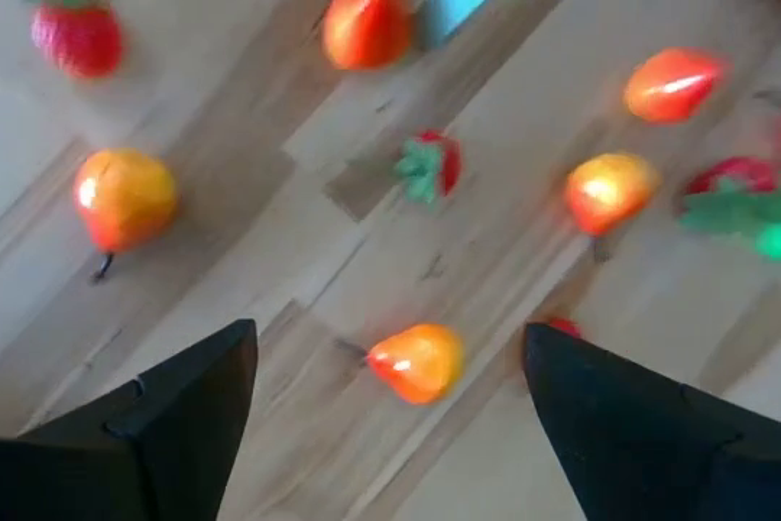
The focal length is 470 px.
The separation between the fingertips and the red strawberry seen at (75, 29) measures 14.4 cm.
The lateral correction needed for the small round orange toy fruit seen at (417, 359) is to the right.
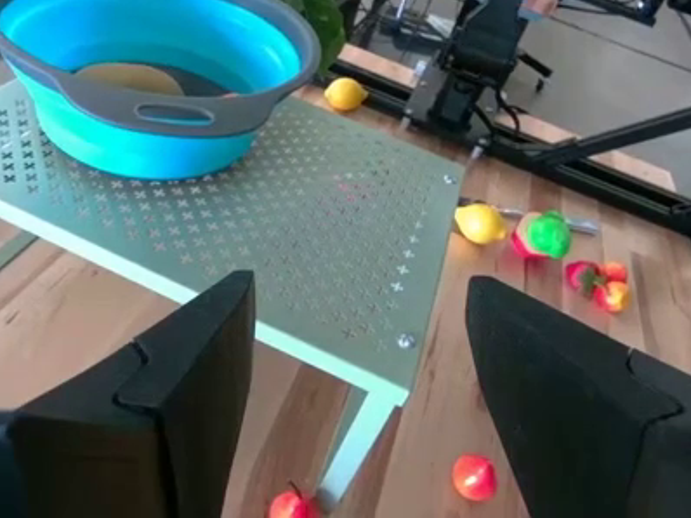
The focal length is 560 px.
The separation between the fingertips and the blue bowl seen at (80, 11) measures 36.0 cm.
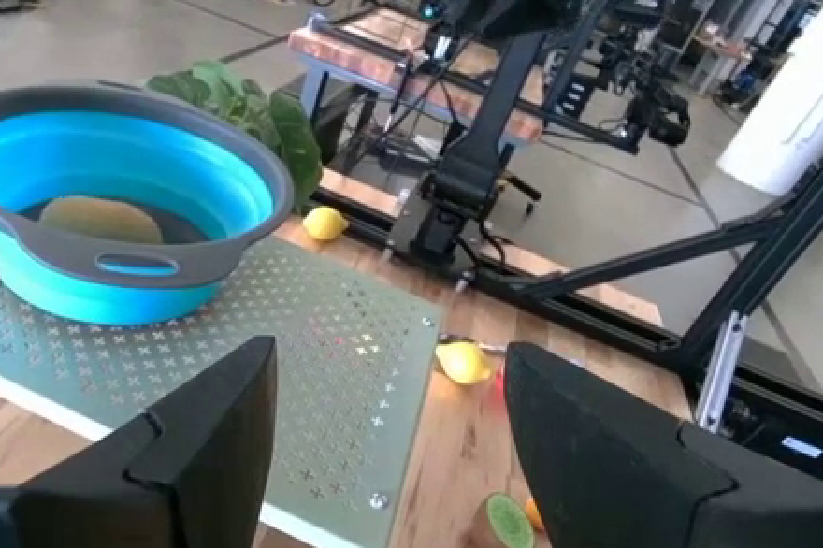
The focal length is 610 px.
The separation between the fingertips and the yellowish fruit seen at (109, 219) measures 33.0 cm.
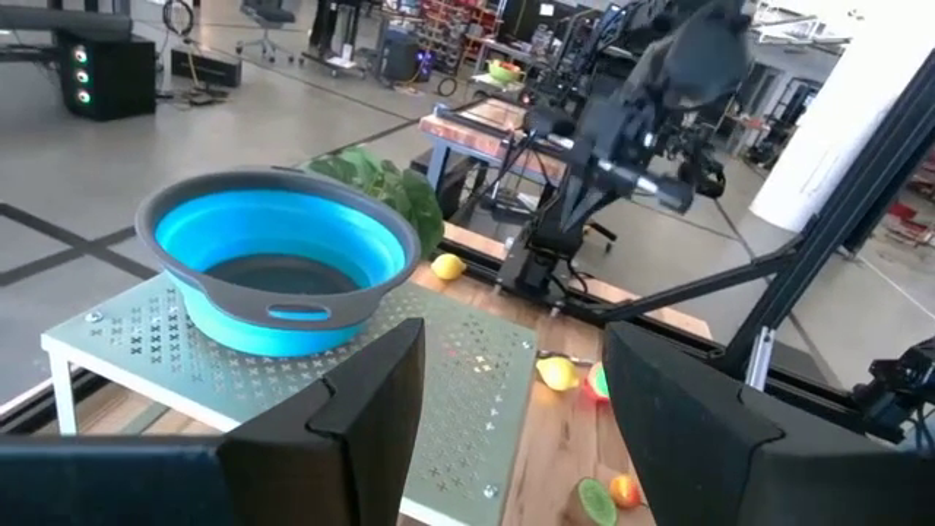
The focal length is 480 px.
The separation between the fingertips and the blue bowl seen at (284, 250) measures 37.5 cm.
